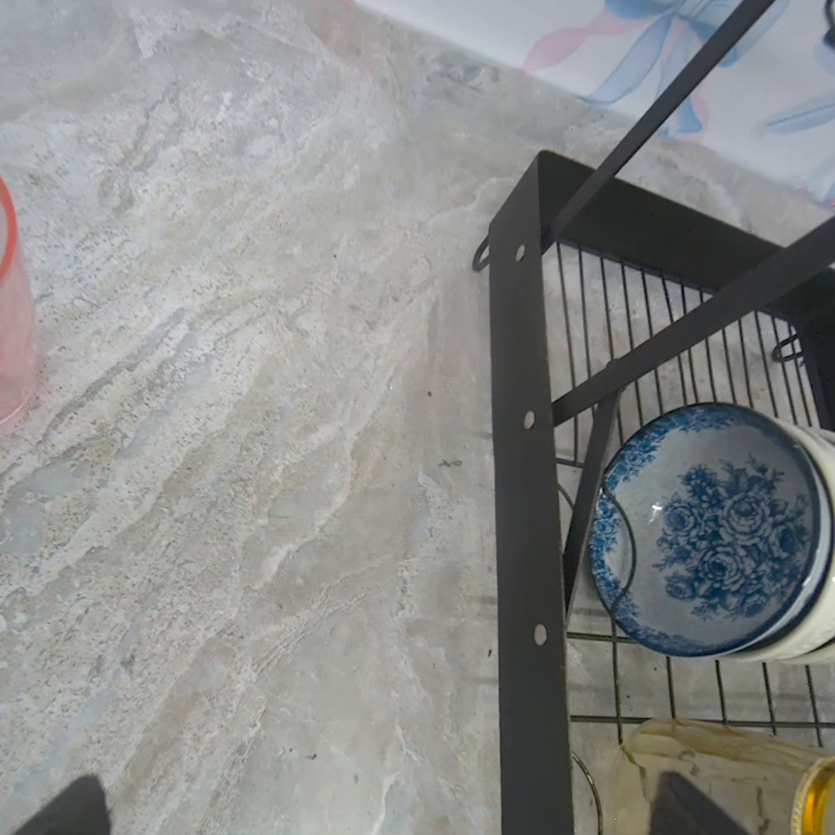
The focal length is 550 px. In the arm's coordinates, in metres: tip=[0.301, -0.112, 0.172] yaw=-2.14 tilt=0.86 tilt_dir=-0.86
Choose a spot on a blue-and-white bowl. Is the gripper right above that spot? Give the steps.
Blue-and-white bowl: at (710, 528)
Going straight down, the gripper lands at: (253, 745)
Offset right in the picture ≈ 0.232 m
Offset up in the picture ≈ 0.097 m
Picture right, in the arm's axes = (cos(yaw), sin(yaw)) = (cos(-2.14), sin(-2.14)) = (-0.539, -0.842)
Picture up, in the arm's axes = (-sin(yaw), cos(yaw)) = (0.842, -0.539)
Move = offset right × picture right + offset up × picture up = 0.232 × (-0.539, -0.842) + 0.097 × (0.842, -0.539) = (-0.043, -0.248) m
Target = tip + move = (0.301, -0.112) + (-0.043, -0.248) = (0.258, -0.360) m
Distance to move = √((-0.043)² + (-0.248)²) = 0.252 m
Lined up (within 0.02 m)? 0.252 ≥ 0.02, so no
